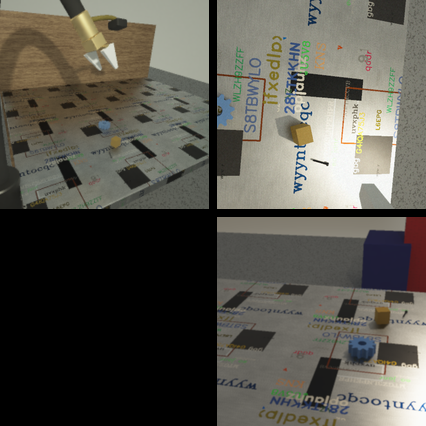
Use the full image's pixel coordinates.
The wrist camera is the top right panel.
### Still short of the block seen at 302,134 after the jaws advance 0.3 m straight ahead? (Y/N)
N.

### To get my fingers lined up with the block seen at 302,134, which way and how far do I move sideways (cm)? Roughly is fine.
Right by 3 cm.

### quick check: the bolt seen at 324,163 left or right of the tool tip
Right.

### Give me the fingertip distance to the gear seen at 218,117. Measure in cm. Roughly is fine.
Roughly 21 cm.

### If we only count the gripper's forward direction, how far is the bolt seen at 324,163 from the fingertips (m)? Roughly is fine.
Roughly 0.18 m.

